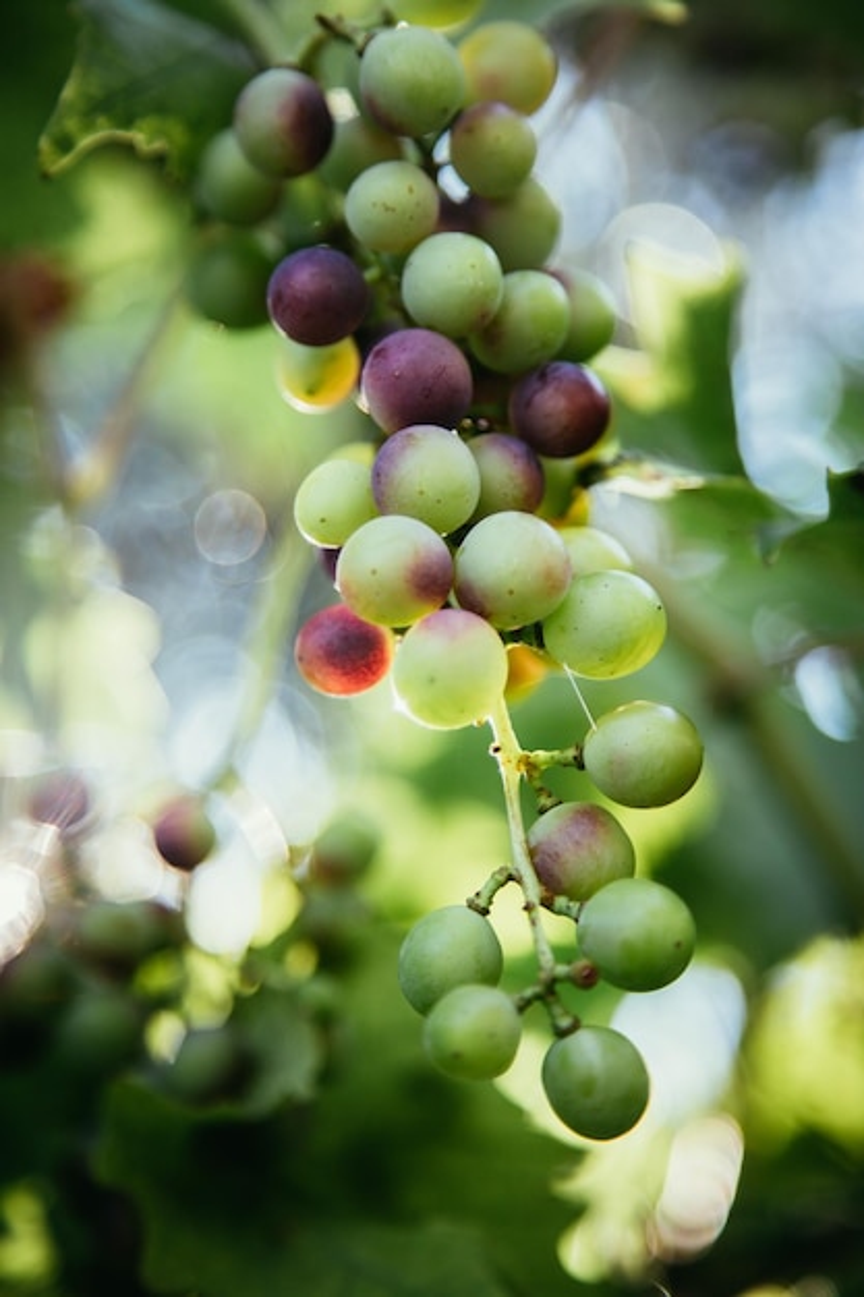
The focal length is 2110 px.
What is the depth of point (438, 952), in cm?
25.5
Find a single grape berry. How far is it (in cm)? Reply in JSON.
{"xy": [637, 933], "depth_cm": 25.0}
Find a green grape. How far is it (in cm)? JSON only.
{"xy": [606, 624], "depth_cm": 27.0}
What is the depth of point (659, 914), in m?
0.251
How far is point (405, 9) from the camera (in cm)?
32.6
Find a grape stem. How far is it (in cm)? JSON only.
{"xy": [527, 869], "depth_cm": 26.1}
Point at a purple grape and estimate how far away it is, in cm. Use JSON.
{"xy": [415, 380], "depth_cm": 28.1}
